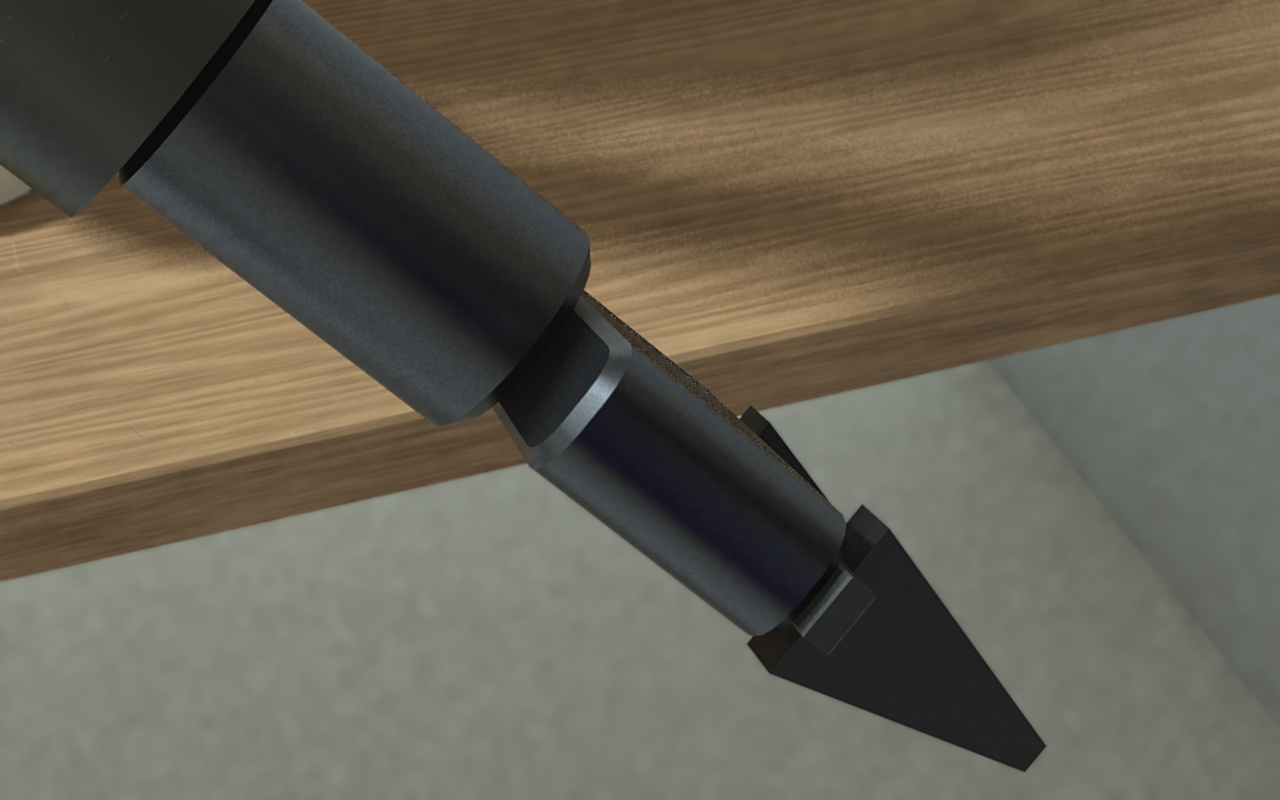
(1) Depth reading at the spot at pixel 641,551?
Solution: 353mm
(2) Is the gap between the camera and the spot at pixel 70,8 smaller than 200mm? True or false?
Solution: False
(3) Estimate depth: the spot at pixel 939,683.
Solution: 378mm
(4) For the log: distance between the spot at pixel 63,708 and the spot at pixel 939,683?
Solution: 1445mm
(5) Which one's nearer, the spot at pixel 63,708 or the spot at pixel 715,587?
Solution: The spot at pixel 715,587
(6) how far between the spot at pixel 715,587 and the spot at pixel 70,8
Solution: 131mm
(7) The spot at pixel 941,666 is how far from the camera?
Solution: 377mm
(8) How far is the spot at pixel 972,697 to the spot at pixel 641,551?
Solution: 68mm
